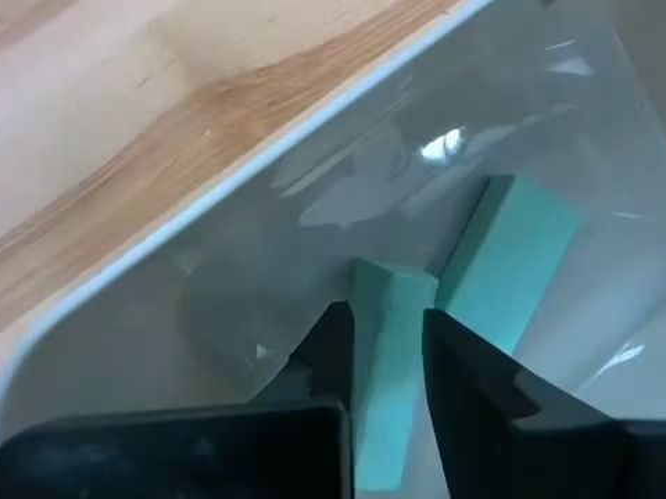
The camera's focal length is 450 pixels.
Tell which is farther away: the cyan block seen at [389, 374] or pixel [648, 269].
pixel [648, 269]
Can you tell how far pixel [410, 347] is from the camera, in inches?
4.8 inches
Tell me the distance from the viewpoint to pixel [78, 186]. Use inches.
5.2 inches
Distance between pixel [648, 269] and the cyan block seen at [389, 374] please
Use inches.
4.7 inches
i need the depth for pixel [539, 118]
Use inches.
5.9 inches
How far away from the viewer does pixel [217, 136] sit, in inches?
5.3 inches
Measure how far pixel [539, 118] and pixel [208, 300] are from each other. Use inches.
4.9 inches
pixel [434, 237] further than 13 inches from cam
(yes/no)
no
